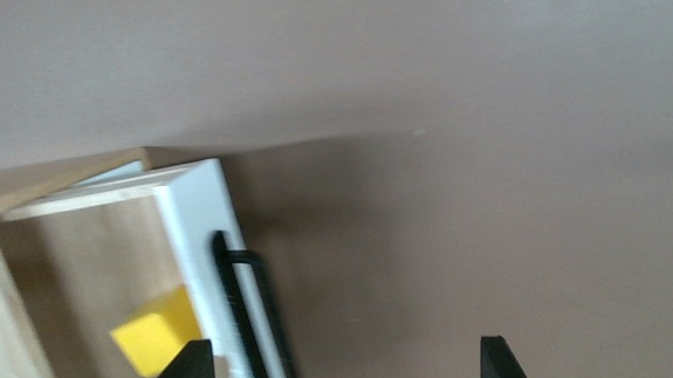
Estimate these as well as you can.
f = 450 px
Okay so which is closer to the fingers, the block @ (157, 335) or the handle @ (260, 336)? handle
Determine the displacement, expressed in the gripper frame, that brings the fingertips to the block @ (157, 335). left by 171 mm / down by 94 mm / forward by 204 mm
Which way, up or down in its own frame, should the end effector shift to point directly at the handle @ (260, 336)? down
